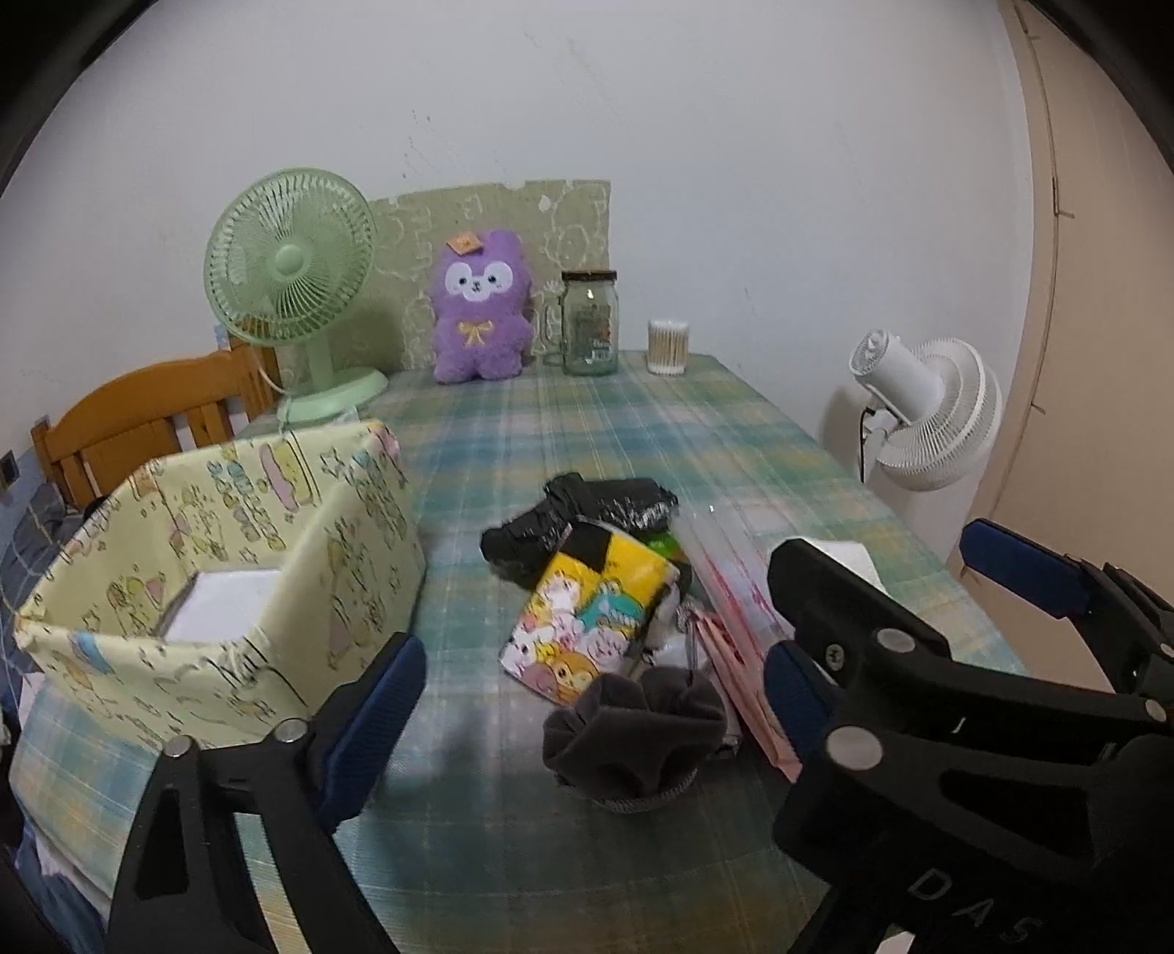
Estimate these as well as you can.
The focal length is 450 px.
(1) Output the position of the yellow cartoon tissue pack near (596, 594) relative to the camera: x, y, z in inches, axes x right, y down, z forward.
Solution: (0.1, 1.2, 6.8)
(2) Give the 3D coordinates of the purple plush relative to the camera origin, in inches, with the axis convention x right, y down, z forward.
Solution: (-5.7, -11.1, 20.5)
